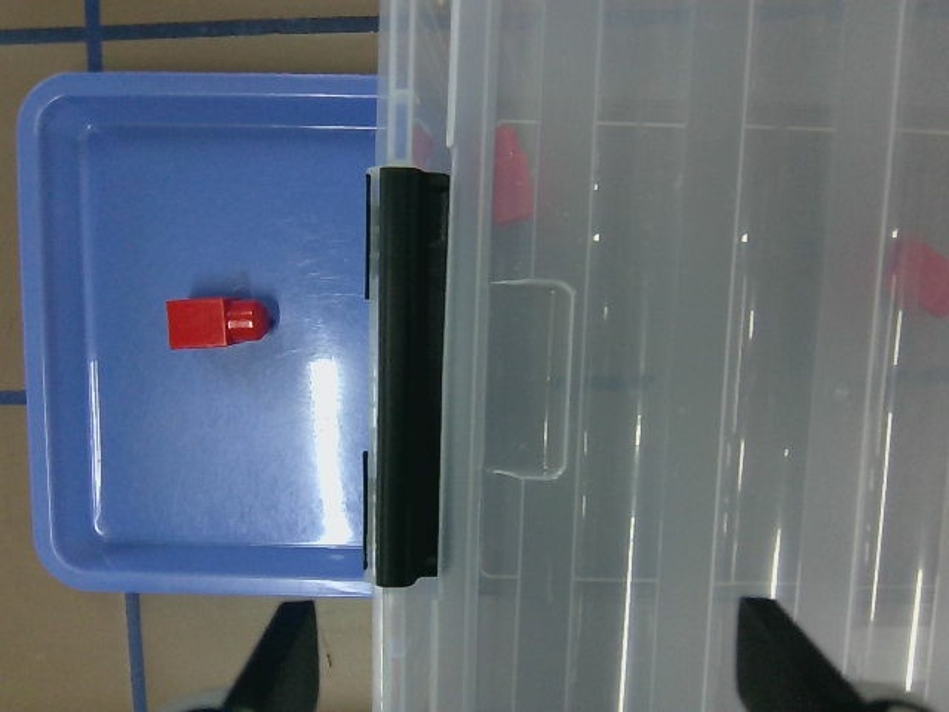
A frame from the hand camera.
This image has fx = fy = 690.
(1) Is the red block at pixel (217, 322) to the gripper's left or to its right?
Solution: left
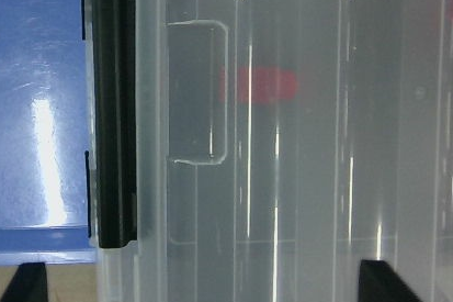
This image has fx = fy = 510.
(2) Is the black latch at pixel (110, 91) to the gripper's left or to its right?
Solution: left
